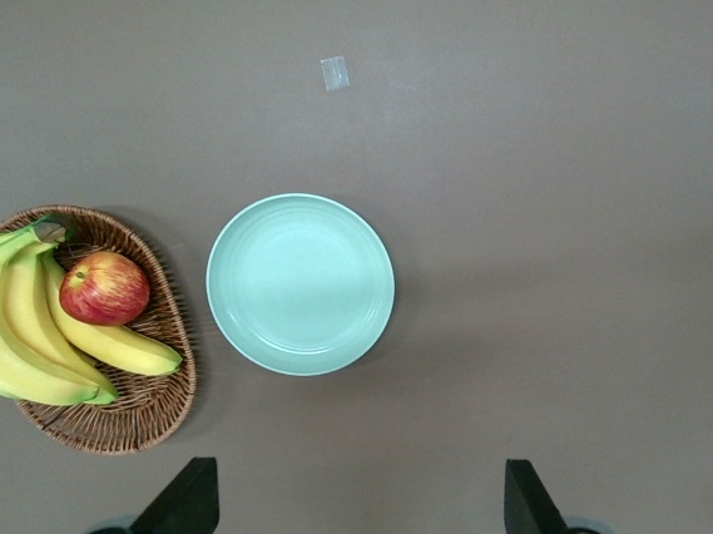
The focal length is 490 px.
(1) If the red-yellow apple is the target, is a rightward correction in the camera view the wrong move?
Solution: yes
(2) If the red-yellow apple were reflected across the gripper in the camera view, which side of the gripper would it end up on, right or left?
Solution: right
